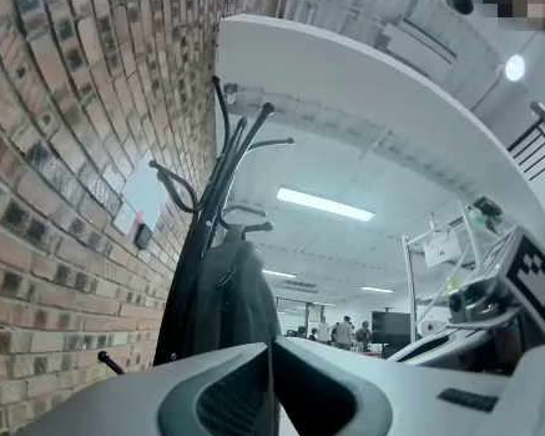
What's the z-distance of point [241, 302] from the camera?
about 18 cm
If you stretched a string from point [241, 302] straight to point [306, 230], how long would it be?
about 307 cm
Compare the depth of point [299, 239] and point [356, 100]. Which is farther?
point [299, 239]
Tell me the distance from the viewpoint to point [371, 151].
about 172 cm
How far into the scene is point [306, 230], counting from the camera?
about 319 cm
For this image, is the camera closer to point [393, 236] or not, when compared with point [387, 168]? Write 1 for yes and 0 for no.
0
